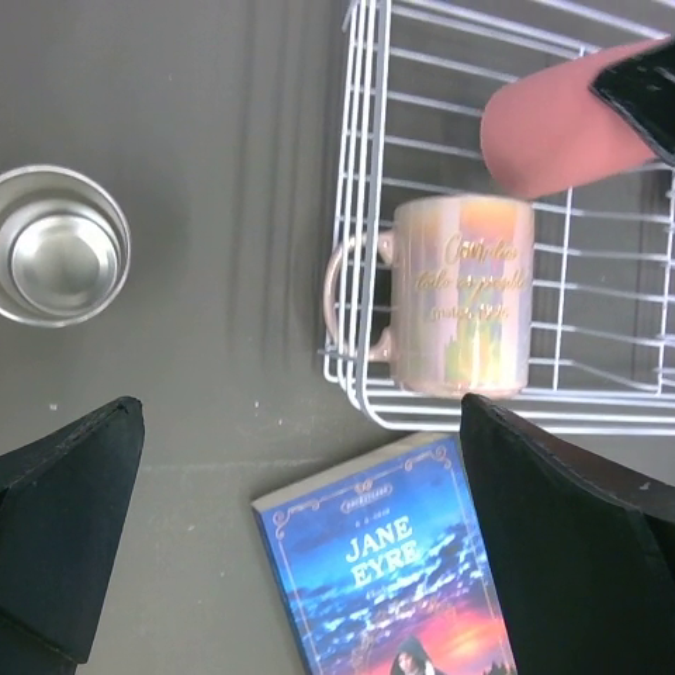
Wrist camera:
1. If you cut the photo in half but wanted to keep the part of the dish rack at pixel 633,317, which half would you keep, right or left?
right
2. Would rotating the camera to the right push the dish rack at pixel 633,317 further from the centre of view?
no
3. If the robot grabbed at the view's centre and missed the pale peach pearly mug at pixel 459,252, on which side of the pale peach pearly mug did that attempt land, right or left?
left
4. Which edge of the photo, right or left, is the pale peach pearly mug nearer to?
right
